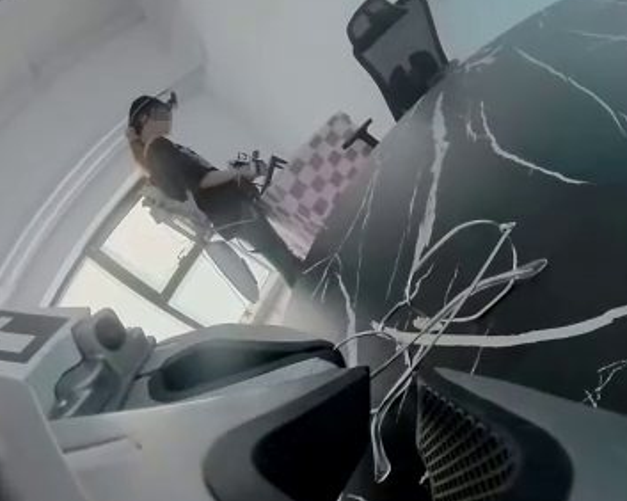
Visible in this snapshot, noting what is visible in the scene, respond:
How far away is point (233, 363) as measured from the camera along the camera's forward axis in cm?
13.2

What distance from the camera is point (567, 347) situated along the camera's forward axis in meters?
0.069

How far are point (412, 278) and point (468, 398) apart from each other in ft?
0.371

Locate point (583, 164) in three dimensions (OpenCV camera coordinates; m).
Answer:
(0.150, -0.050, 0.094)

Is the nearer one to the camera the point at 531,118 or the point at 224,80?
the point at 531,118

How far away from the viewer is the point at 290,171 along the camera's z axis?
4.250ft

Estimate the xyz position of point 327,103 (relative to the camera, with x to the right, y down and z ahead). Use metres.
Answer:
(0.066, -1.199, 2.024)

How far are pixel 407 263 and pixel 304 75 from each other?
2.237 m

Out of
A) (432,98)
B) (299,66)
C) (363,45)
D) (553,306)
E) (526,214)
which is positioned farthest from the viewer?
(299,66)

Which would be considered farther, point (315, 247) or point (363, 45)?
point (363, 45)

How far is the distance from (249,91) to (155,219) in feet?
5.672

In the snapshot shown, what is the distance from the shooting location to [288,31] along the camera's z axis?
5.452 feet

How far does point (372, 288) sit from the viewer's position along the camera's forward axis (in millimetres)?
212

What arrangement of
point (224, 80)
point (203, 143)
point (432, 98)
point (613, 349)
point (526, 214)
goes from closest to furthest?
1. point (613, 349)
2. point (526, 214)
3. point (432, 98)
4. point (224, 80)
5. point (203, 143)

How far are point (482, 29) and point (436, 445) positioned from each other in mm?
1727

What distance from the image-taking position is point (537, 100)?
0.507 feet

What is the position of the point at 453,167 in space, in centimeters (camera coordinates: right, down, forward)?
(12.5, -7.7, 21.0)

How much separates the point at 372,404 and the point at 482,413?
9.5 centimetres

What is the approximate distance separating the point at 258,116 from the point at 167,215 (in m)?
1.740

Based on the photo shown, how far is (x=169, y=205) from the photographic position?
135.1 cm

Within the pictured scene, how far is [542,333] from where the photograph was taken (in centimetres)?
8.1

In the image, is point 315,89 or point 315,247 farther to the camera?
point 315,89

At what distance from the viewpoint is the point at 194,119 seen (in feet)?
8.937
